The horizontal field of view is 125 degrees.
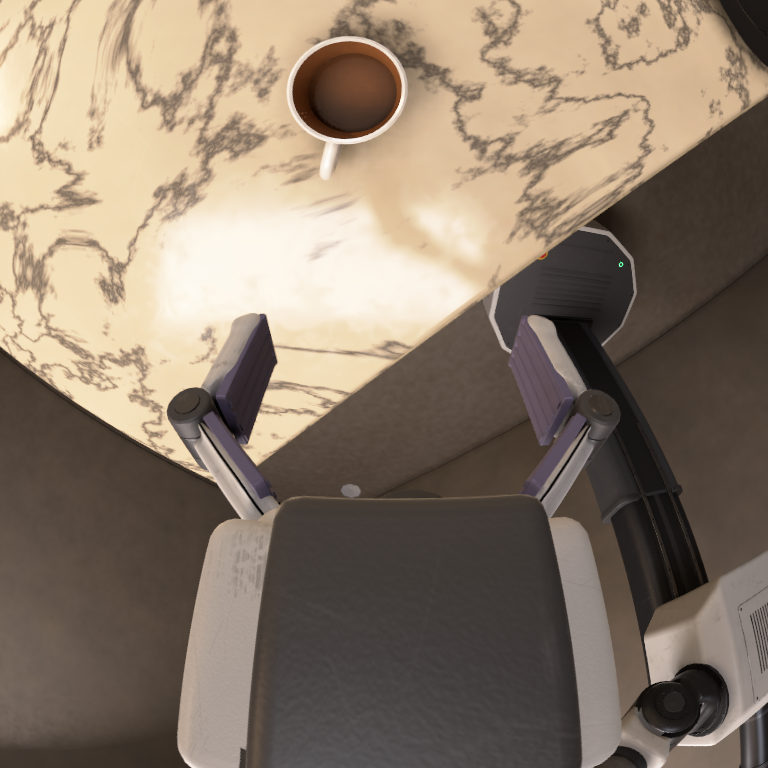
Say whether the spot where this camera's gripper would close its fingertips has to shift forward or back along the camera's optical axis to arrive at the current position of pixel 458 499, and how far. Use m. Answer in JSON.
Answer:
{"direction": "back", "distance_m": 0.098}

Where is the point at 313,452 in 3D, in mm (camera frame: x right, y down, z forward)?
(-423, 411, 2061)

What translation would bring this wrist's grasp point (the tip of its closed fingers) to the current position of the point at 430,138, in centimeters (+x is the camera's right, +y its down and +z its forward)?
(3.7, -19.6, 12.0)

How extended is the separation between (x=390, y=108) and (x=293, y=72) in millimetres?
91

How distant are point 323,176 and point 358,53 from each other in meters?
0.12

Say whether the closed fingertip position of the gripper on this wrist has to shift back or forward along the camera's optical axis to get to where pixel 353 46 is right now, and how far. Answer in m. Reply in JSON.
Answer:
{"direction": "forward", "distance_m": 0.039}

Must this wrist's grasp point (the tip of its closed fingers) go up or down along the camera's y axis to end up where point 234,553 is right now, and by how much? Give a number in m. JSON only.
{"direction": "down", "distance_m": 0.047}

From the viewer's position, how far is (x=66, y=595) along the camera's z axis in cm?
117.7

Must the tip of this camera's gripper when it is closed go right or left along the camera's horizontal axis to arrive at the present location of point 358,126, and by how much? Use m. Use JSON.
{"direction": "left", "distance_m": 0.026}

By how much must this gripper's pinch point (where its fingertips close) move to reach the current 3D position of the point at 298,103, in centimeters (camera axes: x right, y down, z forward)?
(-6.8, -19.2, 6.6)

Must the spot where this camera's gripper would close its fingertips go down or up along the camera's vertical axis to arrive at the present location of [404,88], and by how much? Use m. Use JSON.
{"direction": "up", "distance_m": 0.187}

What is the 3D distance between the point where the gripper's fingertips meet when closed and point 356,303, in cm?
25.6

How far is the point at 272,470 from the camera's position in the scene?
7.294 feet

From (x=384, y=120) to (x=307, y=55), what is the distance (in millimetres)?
87

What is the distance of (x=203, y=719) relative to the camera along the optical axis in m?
0.03

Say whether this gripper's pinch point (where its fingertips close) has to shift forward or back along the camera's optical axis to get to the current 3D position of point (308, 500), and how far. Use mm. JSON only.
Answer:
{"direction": "back", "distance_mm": 98}

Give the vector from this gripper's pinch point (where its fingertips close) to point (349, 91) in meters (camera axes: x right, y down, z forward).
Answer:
(-0.032, -0.223, 0.085)

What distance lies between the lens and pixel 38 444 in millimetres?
1471

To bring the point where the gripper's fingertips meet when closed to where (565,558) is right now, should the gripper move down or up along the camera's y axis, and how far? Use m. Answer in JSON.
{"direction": "down", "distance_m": 0.048}

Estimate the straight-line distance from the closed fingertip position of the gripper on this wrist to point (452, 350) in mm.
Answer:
1415
